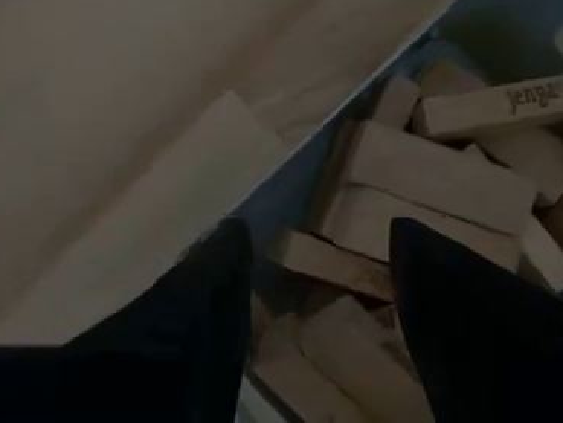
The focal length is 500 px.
Which horizontal and vertical shift centers the end effector on the pale wooden block at x=504, y=109? -> Slide 7.8 cm to the right and 0.6 cm up.
What's the approach distance from the fingertips to the pale wooden block at x=504, y=109? -> 9.0 cm ahead.
Does the tan plank at x=225, y=154 lie left or right of the jaws? -> Should be left.
so is the tan wooden block at x=412, y=168 left of the tool tip or what -> no
Along the approach direction, how far is the tan wooden block at x=412, y=168 past the fingertips? -> About 8.3 cm.
So how far away from us is the tan plank at x=225, y=154 in this picture? -> Close to 24.5 cm.
